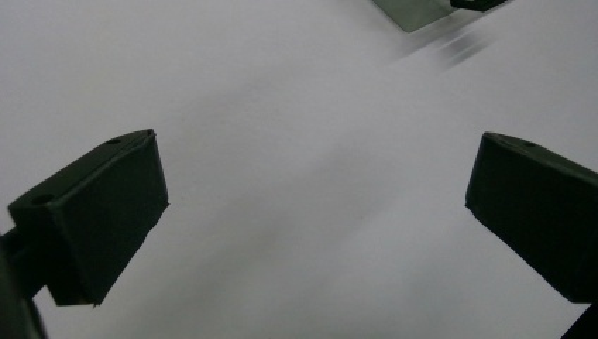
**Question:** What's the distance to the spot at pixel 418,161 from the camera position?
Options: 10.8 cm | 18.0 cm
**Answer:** 18.0 cm

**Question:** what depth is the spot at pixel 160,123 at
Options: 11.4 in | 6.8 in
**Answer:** 6.8 in

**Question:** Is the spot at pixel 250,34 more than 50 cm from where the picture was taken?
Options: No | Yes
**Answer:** No

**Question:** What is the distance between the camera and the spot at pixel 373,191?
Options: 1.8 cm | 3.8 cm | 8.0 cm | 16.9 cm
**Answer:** 16.9 cm

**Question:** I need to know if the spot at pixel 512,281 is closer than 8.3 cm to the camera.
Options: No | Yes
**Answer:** No

